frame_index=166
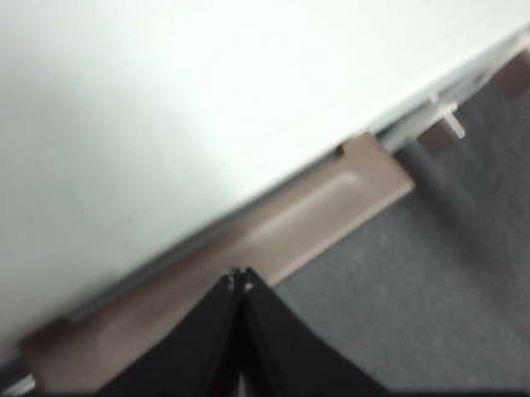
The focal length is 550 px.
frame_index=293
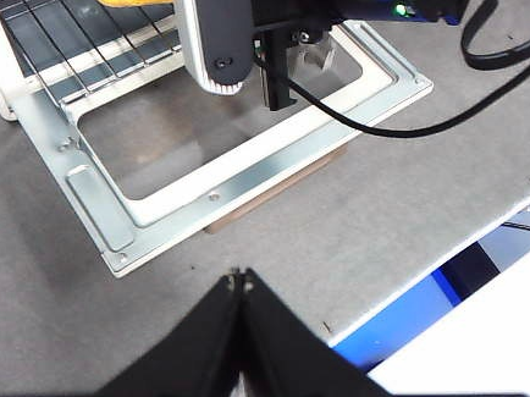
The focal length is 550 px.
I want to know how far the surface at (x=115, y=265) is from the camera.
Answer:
about 35.4 cm
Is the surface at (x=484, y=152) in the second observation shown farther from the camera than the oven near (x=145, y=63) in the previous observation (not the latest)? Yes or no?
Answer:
yes
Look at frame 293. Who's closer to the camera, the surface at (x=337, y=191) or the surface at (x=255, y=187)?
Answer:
the surface at (x=255, y=187)
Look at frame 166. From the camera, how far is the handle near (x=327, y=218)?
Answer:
about 18.6 cm
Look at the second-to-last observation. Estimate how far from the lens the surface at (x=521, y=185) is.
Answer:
about 44.5 cm
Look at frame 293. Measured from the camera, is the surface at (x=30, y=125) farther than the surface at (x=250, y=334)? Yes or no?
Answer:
yes
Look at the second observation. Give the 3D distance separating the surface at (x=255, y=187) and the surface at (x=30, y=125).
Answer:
about 17.1 cm
